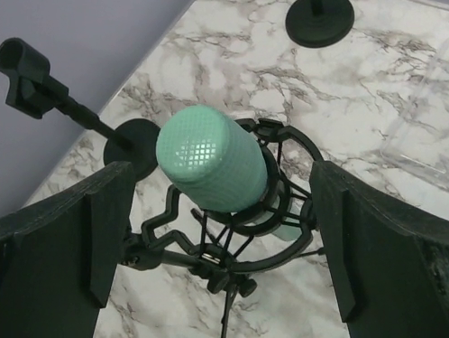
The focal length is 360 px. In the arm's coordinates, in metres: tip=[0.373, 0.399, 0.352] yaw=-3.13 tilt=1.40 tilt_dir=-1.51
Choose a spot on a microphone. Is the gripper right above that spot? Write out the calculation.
Microphone: pixel (206, 153)
Where the gripper would land: (225, 174)
Offset right in the picture ≈ -0.005 m
Offset up in the picture ≈ 0.006 m
Picture right, in the arm's axes = (cos(yaw), sin(yaw)) = (cos(-3.13), sin(-3.13)) = (-1.000, -0.012)
Picture up, in the arm's axes = (-sin(yaw), cos(yaw)) = (0.012, -1.000)
Move = offset right × picture right + offset up × picture up = -0.005 × (-1.000, -0.012) + 0.006 × (0.012, -1.000) = (0.005, -0.006) m
Target = tip + move = (0.373, 0.399) + (0.005, -0.006) = (0.378, 0.393) m
Distance to move = √(0.005² + (-0.006)²) = 0.008 m
Lined up (within 0.02 m)? 0.008 < 0.02, so yes
